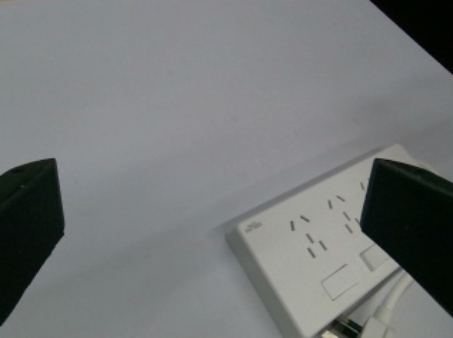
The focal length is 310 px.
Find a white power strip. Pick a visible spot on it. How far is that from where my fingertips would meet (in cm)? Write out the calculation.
Where the fingertips would meet: pixel (219, 172), depth ~ 11.2 cm
White power strip: pixel (315, 264), depth ~ 22.7 cm
Ahead = object depth - fingertip depth = 22.7 - 11.2 = 11.5 cm
Right of the fingertips ~ 8.1 cm
Down from the fingertips ~ 7.0 cm
Straight-line distance = sqrt(ahead**2 + right**2 + down**2) = sqrt(11.5**2 + 8.1**2 + 7.0**2) = 15.7 cm
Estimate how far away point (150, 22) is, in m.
0.357
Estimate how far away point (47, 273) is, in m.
0.203
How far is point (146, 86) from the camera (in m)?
0.306
